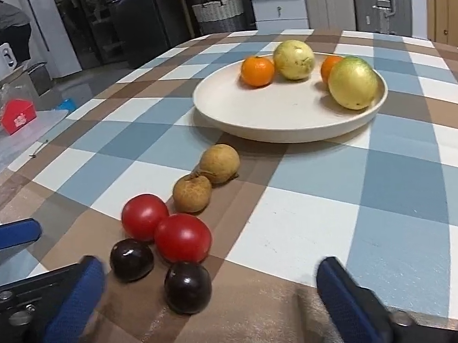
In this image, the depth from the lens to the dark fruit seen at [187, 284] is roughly 13.7 cm.
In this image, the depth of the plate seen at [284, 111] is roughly 27.9 cm.
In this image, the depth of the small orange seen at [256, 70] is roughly 31.9 cm.
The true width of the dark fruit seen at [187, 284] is 2.4 cm.
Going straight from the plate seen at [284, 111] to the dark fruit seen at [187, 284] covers 20.9 cm.
